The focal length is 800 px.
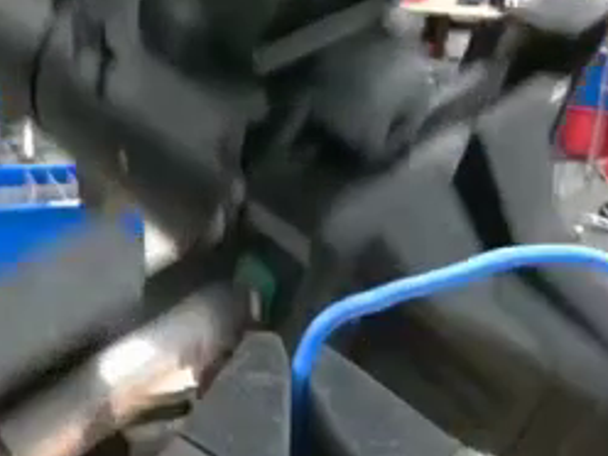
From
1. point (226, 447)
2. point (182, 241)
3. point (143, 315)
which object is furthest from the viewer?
point (182, 241)

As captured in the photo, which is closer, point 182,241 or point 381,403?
point 381,403

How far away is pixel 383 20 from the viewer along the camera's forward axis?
0.160 m

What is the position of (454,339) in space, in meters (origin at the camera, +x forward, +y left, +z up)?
(0.137, -0.025, -0.019)

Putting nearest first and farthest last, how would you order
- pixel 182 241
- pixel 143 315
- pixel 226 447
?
pixel 226 447, pixel 143 315, pixel 182 241

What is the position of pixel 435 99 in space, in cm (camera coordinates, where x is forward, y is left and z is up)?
(15.9, -2.5, 2.5)

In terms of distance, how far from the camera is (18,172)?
6.950 feet

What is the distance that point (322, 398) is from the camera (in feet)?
0.284

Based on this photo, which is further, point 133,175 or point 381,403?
point 133,175

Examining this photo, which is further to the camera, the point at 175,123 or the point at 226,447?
the point at 175,123

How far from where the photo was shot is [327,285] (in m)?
0.129

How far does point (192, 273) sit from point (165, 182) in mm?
22

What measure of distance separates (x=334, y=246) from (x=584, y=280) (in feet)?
0.148

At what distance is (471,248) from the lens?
137 mm

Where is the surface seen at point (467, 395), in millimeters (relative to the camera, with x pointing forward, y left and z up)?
(142, -28, -29)

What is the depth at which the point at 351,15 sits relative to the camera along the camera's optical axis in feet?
0.507

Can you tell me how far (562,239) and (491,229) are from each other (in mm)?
14

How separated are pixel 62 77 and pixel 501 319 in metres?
0.099

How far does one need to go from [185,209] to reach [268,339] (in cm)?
5.0

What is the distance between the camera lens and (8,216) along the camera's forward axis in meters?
1.839

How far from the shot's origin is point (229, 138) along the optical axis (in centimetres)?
14.2

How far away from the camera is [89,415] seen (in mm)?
117

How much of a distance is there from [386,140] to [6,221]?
6.057 ft
